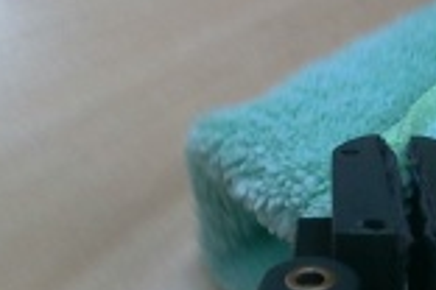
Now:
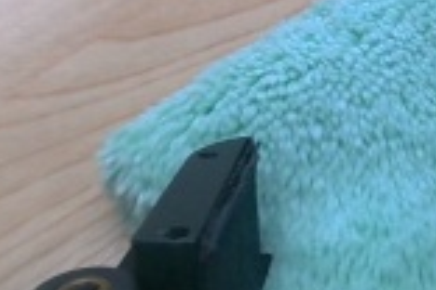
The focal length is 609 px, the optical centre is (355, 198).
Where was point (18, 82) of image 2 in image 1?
out of view
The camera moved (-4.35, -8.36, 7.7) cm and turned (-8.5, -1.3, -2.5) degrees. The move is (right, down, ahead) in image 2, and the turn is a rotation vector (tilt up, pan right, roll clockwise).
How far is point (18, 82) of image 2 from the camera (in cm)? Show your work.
Match in image 1: out of view, so can't triangulate
Depth ≈ 12.8 cm
